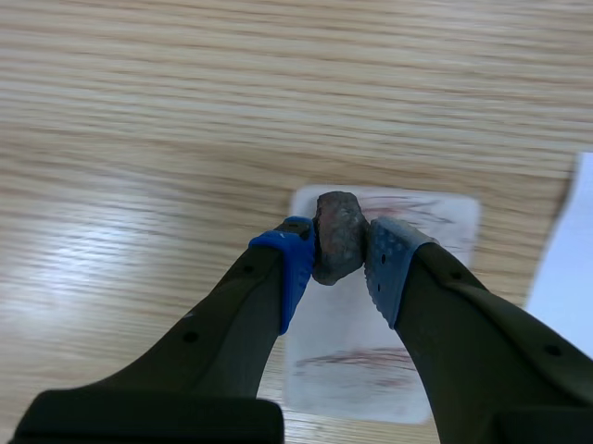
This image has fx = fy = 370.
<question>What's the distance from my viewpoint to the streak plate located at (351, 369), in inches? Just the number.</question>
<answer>5.5</answer>
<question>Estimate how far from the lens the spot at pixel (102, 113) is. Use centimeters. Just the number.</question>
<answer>12.2</answer>
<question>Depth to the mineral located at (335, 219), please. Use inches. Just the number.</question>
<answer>5.3</answer>
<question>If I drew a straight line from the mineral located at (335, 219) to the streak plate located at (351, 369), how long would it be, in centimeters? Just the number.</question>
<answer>5.8</answer>
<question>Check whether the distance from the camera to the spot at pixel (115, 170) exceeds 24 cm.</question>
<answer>no</answer>
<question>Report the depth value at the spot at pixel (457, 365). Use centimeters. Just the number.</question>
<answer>8.9</answer>
